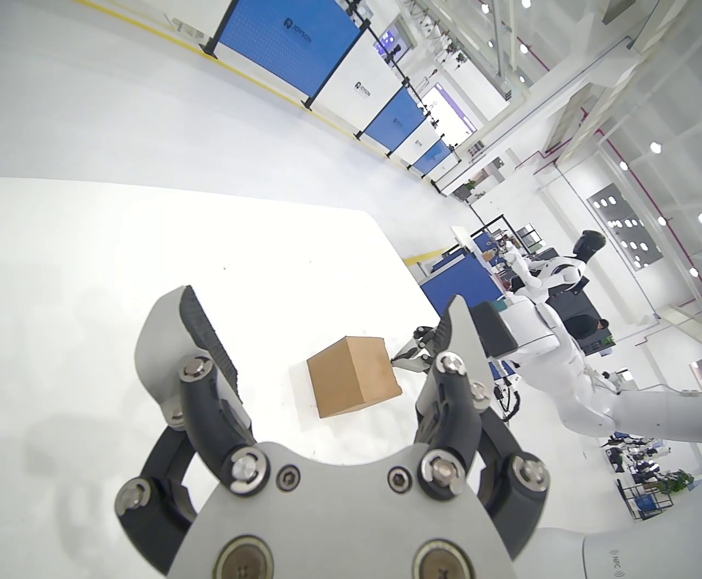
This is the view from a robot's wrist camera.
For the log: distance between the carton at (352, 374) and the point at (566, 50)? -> My estimate is 713.9 cm.
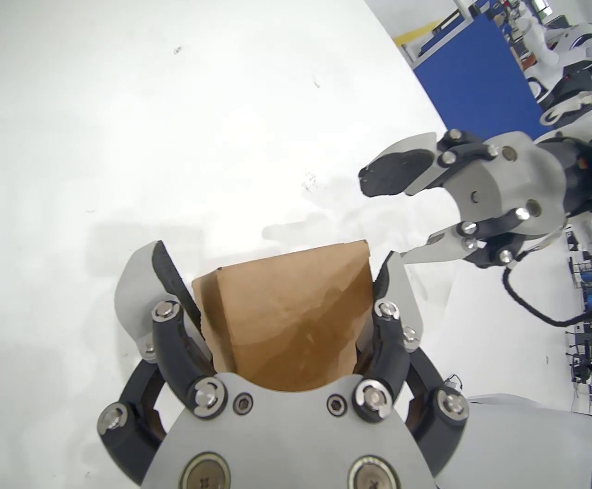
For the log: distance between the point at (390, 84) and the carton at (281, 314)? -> My estimate is 43.6 cm.
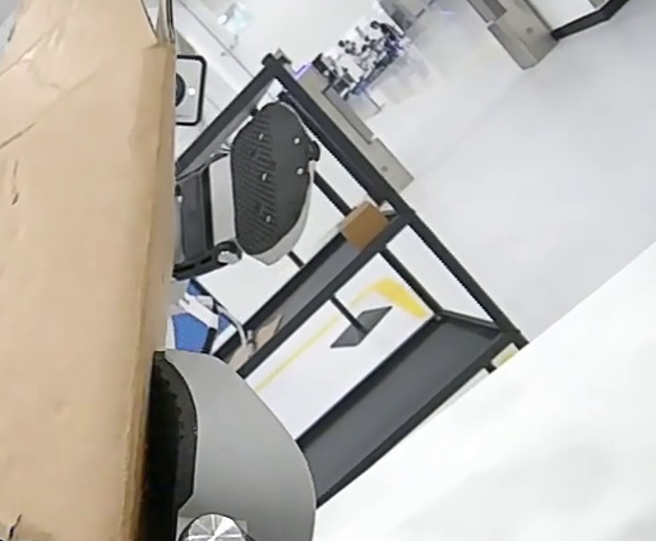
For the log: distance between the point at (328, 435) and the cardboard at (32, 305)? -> My estimate is 138.6 cm.
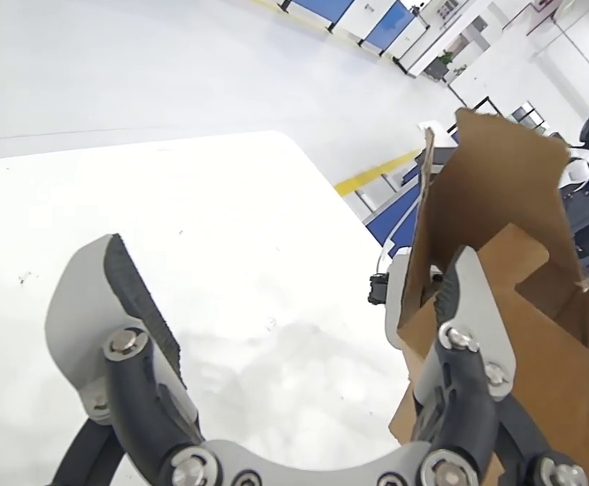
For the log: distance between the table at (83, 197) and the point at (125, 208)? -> My estimate is 4.4 cm.
